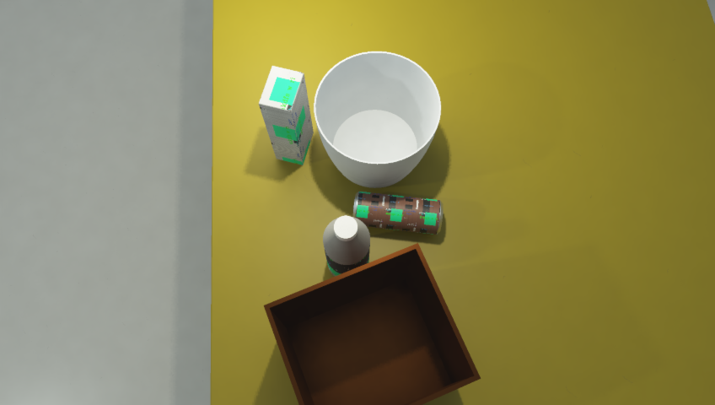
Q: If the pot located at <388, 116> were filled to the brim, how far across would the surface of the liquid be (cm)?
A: 17.7
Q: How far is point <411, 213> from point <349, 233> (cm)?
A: 16.6
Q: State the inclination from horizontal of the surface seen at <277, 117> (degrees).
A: 90
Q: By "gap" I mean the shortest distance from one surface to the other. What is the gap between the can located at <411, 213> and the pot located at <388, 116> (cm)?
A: 1.3
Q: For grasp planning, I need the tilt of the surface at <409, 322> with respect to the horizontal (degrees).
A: 0
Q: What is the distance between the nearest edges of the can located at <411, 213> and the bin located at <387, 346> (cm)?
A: 6.3
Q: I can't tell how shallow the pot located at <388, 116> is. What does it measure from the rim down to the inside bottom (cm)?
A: 13.9
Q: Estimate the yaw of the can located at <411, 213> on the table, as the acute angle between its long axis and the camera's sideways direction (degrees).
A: 7
